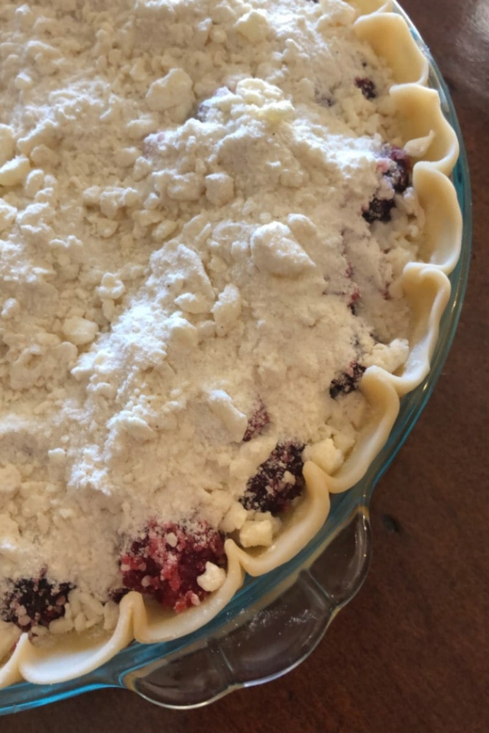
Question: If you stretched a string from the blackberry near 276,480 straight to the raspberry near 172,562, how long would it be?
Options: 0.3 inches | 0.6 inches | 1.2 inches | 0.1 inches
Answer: 1.2 inches

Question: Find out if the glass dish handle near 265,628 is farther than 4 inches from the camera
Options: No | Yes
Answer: Yes

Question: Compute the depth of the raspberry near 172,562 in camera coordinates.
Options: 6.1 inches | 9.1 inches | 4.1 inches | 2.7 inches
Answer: 9.1 inches

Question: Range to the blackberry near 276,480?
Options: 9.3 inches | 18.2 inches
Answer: 9.3 inches

